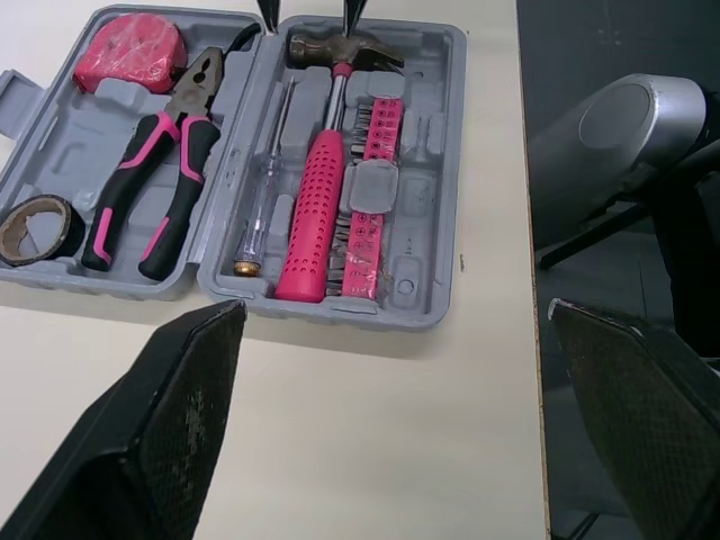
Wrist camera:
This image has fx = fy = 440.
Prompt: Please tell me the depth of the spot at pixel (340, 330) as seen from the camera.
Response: Roughly 21 centimetres.

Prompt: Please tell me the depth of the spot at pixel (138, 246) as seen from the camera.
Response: Roughly 23 centimetres.

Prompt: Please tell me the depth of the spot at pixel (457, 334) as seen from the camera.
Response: Roughly 21 centimetres.

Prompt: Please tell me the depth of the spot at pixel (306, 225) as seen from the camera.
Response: Roughly 22 centimetres.

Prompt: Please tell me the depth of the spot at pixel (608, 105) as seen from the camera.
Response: Roughly 35 centimetres.

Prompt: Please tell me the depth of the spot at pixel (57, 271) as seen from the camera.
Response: Roughly 22 centimetres.

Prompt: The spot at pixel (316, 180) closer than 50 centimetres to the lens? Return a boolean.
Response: True

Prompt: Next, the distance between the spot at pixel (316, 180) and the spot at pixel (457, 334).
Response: My estimate is 11 centimetres.

